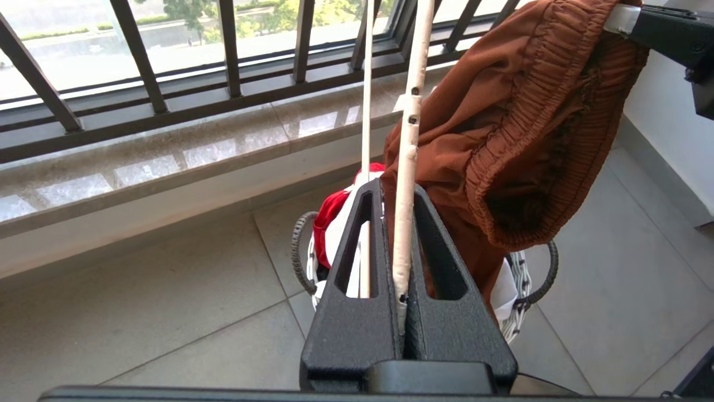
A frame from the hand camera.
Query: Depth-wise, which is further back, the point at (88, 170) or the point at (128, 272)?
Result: In terms of distance to the camera, between the point at (88, 170) and the point at (128, 272) the larger belongs to the point at (128, 272).
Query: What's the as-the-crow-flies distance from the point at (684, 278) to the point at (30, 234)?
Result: Straight-line distance, the point at (684, 278) to the point at (30, 234): 1.748 m.
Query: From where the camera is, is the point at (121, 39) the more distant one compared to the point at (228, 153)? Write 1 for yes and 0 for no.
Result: 0
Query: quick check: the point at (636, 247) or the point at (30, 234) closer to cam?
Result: The nearer to the camera, of the point at (636, 247) and the point at (30, 234), is the point at (30, 234).
